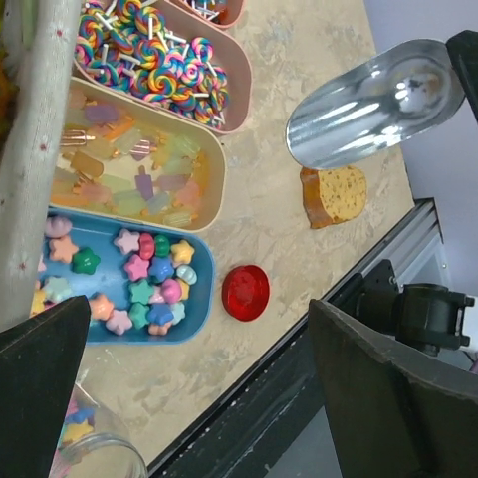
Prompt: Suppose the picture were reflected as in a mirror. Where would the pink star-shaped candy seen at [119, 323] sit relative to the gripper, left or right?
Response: Right

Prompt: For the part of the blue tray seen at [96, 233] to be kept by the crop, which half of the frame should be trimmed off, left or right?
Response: Right

